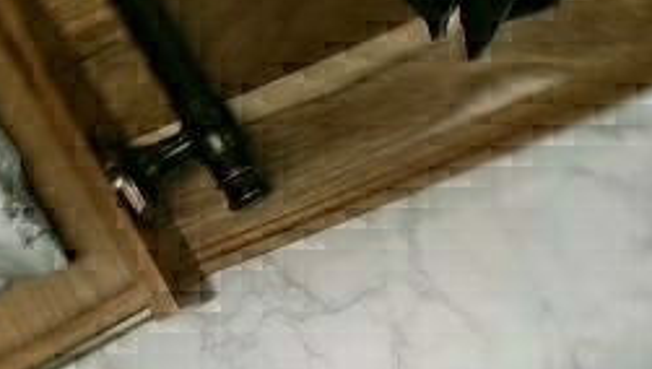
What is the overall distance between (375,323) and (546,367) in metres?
0.101

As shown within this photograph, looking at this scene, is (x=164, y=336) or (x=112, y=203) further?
(x=164, y=336)

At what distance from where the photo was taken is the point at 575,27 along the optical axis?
1.515ft

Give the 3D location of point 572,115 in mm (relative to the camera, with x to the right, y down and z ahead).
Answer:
(140, -39, 459)

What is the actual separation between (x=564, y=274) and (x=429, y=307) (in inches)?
3.16

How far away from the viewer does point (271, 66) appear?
0.464 m

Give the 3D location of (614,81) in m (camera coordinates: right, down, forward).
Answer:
(0.163, -0.058, 0.460)

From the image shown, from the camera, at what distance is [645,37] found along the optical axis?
46.1 cm

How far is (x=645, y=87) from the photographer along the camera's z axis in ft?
1.511

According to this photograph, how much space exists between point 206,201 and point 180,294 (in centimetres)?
9.3

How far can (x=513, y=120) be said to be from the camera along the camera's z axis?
1.506ft

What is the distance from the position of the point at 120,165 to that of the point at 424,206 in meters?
0.185

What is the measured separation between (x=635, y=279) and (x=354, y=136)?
18.1 cm

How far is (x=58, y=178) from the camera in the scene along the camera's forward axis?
435 millimetres

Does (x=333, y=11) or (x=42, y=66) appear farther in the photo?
(x=333, y=11)

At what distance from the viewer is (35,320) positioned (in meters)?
0.437

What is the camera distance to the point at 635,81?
46.0 centimetres

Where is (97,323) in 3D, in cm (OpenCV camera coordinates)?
(-10.6, 6.4, 36.9)

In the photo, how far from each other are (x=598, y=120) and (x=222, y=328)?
252 mm

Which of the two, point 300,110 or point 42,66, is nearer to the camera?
point 42,66

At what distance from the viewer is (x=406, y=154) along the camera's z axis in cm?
45.9
